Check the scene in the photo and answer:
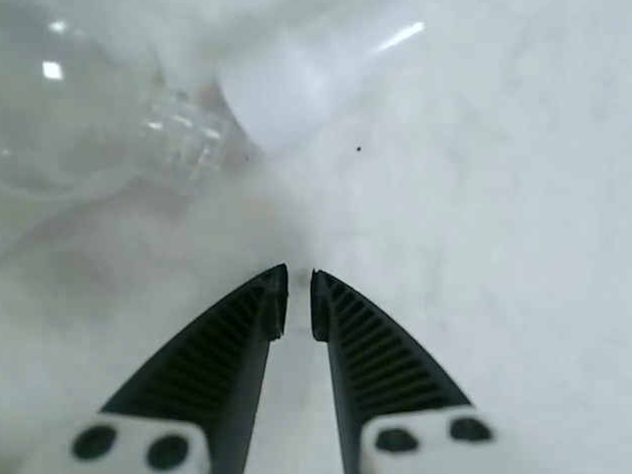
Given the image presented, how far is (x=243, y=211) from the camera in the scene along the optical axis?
0.415 feet

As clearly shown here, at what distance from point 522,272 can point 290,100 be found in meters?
0.082

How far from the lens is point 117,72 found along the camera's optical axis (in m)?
0.114

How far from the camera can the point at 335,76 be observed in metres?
0.112

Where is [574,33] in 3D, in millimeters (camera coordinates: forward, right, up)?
(112, 65, 51)

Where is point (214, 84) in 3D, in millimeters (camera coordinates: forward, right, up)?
(115, -26, 39)

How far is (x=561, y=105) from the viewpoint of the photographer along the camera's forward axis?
11.6 cm

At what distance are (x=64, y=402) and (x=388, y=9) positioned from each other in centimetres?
14.8

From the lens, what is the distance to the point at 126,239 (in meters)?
0.129

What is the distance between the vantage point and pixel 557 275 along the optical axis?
0.132m

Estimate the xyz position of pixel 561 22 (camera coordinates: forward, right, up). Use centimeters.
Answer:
(11.0, 6.0, 5.3)

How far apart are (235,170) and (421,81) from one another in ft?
0.175

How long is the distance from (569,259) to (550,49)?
2.29 inches

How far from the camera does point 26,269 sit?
13.1 cm

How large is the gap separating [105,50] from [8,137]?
0.035 metres

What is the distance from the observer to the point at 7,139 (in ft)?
0.389

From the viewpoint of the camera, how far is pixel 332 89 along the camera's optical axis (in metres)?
0.114

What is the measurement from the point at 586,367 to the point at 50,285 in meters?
0.165
